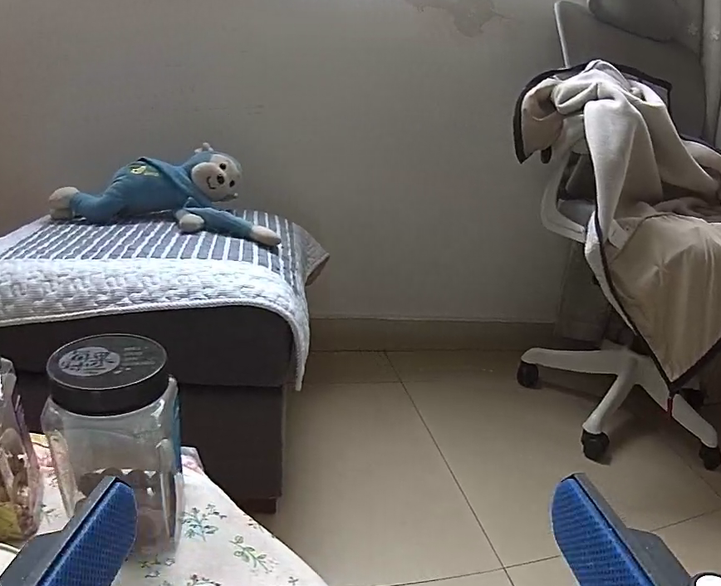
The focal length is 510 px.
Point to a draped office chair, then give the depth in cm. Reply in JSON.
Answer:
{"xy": [654, 263], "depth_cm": 78.0}

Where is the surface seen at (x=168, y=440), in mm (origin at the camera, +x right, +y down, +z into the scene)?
(-142, 107, 348)

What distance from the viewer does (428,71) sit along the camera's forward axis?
3.824ft

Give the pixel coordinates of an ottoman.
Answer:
[149, 330]

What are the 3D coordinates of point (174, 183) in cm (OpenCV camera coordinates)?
(-33.5, -20.5, 88.0)

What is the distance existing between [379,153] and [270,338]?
727mm

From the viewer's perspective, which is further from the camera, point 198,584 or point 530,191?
point 530,191

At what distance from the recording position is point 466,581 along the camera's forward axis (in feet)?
2.15

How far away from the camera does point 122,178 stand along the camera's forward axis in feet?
2.79

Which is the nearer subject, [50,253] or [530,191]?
[50,253]

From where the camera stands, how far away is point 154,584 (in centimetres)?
31.5

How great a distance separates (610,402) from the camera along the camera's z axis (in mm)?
1010

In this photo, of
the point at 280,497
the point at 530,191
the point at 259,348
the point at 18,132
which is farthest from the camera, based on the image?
the point at 530,191

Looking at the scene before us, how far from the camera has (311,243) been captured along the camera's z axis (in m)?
1.10

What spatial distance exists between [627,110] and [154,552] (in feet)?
3.14

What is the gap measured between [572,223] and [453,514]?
68.3cm

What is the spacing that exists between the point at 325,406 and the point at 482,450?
0.34 meters

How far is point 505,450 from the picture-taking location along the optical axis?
98.1 cm

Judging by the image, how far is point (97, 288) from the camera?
585 millimetres
